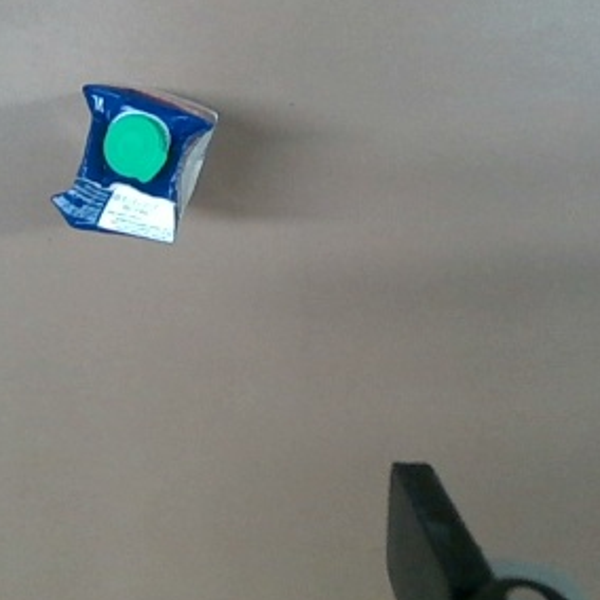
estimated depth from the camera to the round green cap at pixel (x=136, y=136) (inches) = 16.0
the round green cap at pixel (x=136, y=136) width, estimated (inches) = 1.3
